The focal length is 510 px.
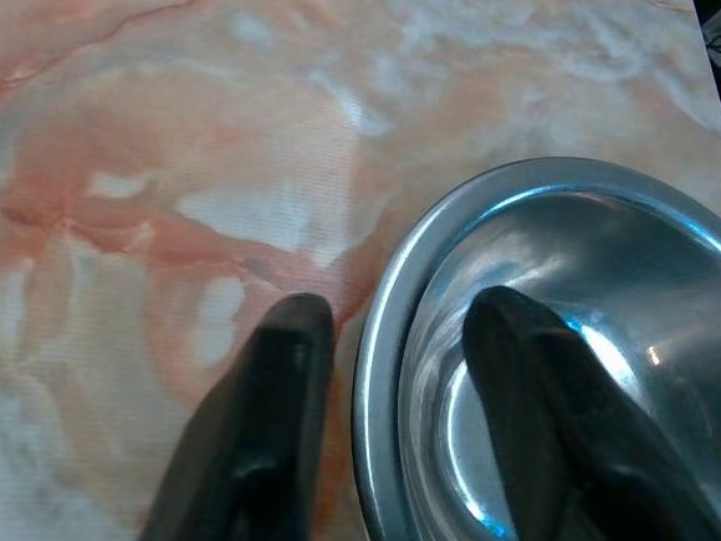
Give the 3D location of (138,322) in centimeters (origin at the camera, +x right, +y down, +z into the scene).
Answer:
(-5.5, 1.3, 12.3)

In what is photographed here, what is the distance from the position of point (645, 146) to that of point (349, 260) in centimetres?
13.7

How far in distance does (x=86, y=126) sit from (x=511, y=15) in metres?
0.171

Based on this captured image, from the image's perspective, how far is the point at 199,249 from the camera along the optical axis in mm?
135

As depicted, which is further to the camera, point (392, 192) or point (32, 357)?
point (392, 192)

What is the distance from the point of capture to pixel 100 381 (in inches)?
4.54

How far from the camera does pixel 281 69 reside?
0.548ft

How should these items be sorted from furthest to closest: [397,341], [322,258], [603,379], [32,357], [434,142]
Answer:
1. [434,142]
2. [322,258]
3. [32,357]
4. [397,341]
5. [603,379]

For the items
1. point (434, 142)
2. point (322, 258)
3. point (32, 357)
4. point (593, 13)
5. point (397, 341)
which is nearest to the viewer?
point (397, 341)

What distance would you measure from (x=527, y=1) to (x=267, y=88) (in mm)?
131

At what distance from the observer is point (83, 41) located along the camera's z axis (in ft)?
0.498

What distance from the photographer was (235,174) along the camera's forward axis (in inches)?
5.77

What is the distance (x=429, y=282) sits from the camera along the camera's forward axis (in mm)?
109

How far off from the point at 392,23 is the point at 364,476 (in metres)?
0.168

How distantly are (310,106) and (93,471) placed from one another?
0.119 m

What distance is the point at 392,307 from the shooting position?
9.8 centimetres

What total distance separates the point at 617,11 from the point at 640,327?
165 millimetres

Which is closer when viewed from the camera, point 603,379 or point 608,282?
point 603,379

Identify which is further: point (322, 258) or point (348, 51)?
point (348, 51)

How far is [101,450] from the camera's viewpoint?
0.109m

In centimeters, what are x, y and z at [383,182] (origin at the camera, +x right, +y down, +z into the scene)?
(0.7, -2.8, 15.9)

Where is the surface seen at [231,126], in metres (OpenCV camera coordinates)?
(-0.039, -0.044, 0.153)

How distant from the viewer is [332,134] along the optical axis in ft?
0.529
